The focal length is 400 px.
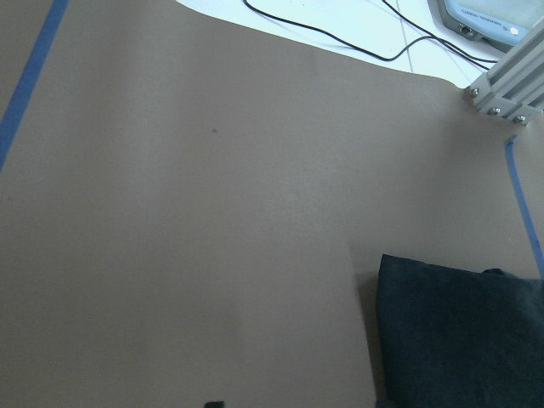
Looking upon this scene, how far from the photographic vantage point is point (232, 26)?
33.3 centimetres

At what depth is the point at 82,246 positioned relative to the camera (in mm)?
216

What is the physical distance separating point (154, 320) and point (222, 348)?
4.0 centimetres

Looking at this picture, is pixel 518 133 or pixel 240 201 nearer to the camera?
pixel 240 201

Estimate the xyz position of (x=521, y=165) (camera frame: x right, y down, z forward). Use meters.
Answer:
(0.238, -0.039, 0.376)

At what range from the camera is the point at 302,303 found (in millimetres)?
241

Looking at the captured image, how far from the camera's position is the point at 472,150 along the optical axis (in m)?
0.36

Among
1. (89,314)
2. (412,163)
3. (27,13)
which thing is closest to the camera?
(89,314)

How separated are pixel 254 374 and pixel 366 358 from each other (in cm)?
7.1

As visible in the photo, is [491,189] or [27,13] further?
[491,189]

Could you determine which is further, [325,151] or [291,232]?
[325,151]

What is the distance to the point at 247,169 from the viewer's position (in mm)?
273

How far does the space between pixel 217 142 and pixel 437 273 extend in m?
0.18

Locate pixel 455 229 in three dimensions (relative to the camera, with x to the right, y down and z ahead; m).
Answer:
(0.143, 0.019, 0.310)

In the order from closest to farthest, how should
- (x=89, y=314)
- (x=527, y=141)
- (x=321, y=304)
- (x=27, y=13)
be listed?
(x=89, y=314) → (x=321, y=304) → (x=27, y=13) → (x=527, y=141)

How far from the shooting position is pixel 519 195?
0.35m

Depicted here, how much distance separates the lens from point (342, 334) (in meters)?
0.24

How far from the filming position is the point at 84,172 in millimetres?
235

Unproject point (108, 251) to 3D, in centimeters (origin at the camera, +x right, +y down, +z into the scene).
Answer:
(-9.1, 2.5, 21.9)

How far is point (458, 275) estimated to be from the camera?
283 mm

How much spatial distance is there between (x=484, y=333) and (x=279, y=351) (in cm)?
14.8

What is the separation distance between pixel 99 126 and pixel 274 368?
0.18 meters

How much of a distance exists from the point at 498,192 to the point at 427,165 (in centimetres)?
7.3
